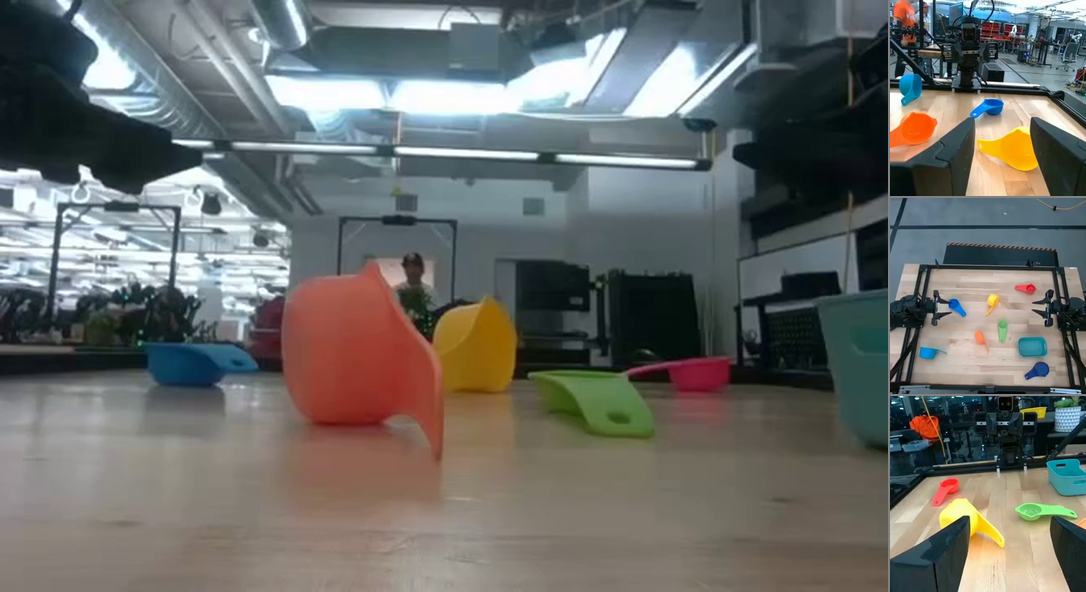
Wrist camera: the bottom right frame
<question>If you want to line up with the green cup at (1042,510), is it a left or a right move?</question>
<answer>right</answer>
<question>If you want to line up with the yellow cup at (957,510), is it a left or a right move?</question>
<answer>left</answer>
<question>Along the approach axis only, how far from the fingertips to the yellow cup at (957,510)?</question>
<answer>21.6 centimetres</answer>
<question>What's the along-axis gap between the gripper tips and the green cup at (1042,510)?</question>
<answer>27.9 centimetres</answer>
